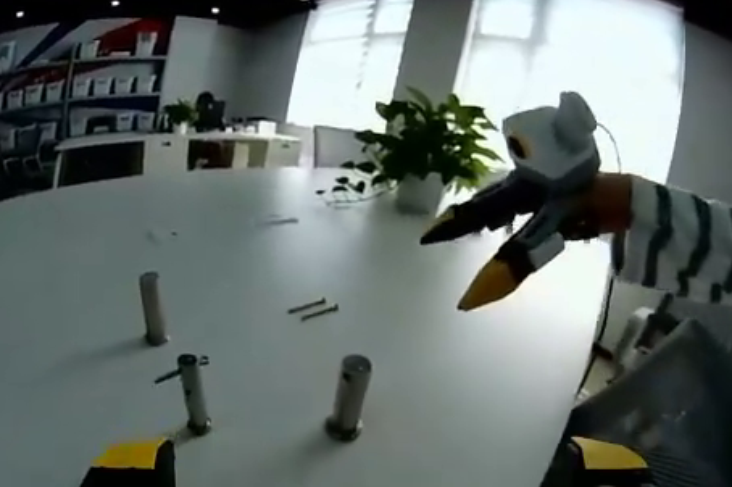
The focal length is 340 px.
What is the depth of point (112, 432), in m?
0.179
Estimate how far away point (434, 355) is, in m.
0.348
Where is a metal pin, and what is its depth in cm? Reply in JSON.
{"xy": [344, 426], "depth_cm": 22.9}
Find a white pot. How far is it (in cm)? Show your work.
Pixel: (420, 195)
Edges: (397, 194), (442, 194)
Apparent size = 442 − 397 = 45 px
Real size ≈ 12.9 cm
Distance = focal length × real size / apparent size = 340 × 12.9 / 45 = 97.5 cm
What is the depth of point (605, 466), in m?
0.074
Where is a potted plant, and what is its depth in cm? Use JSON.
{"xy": [432, 150], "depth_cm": 85.4}
